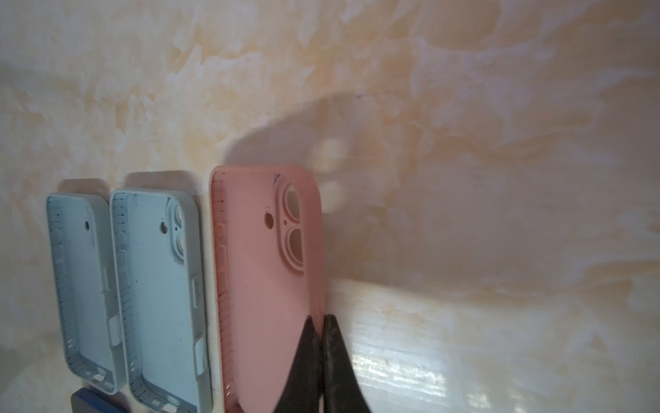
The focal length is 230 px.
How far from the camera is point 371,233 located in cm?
10.7

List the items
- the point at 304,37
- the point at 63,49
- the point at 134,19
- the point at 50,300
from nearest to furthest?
the point at 304,37, the point at 134,19, the point at 63,49, the point at 50,300

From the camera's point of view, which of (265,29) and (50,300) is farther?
(50,300)

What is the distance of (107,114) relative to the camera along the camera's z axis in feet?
0.541

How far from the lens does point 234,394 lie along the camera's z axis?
0.145 meters

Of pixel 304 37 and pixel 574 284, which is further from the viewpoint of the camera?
pixel 304 37

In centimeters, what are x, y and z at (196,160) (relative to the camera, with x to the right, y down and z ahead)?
(-7.5, -2.0, 13.9)

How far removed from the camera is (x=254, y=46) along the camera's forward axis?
0.387 ft

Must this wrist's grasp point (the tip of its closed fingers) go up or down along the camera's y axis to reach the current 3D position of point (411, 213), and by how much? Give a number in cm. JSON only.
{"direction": "up", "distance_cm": 4.3}

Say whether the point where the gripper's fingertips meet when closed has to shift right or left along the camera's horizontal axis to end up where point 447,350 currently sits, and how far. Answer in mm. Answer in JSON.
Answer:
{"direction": "right", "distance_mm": 56}

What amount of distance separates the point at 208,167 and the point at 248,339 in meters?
0.096

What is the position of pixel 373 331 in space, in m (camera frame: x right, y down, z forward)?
(0.026, 0.061, 0.111)

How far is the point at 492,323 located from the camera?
0.093 metres

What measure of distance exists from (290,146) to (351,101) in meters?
0.036

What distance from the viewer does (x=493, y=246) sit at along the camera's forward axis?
0.090 m

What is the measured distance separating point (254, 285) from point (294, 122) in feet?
0.269

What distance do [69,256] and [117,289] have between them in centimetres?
7.6

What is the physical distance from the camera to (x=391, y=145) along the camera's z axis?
100 millimetres

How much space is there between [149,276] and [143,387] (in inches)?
3.48

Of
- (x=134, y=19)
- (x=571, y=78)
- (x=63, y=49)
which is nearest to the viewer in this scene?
(x=571, y=78)

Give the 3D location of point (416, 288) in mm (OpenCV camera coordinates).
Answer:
(42, 38, 102)

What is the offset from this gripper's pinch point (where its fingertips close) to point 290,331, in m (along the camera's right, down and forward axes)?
(-0.014, 0.011, 0.017)

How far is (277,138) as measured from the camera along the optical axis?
119 mm

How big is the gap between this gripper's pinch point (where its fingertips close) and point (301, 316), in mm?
13

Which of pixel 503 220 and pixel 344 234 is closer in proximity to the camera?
pixel 503 220

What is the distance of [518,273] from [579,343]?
0.095 feet

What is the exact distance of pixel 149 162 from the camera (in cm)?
15.4
